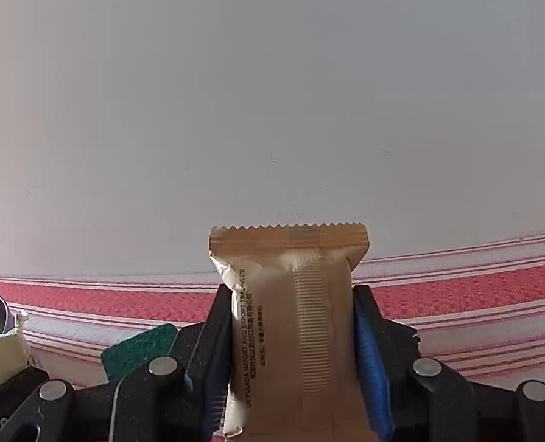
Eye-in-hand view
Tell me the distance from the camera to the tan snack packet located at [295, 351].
9.5 cm.
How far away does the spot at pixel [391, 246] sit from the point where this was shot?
37.0 cm.
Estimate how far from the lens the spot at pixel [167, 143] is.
36.9 cm.
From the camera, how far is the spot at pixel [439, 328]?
25.9 cm.
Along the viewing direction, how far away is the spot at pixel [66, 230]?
44.4 cm.
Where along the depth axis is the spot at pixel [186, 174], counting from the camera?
37.8 cm.
